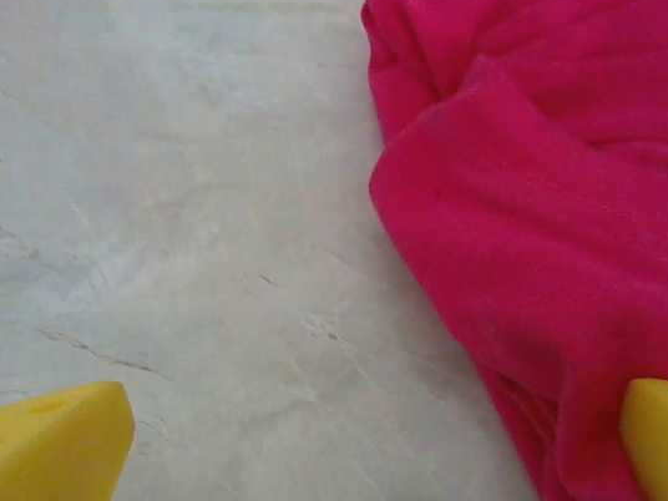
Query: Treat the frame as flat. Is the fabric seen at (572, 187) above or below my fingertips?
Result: Above
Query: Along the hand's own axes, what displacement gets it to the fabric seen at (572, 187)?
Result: Right: 4.8 centimeters, then up: 2.8 centimeters, then forward: 4.1 centimeters
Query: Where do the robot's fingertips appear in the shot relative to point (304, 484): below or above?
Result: Above
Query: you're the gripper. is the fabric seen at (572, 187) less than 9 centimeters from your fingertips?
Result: Yep
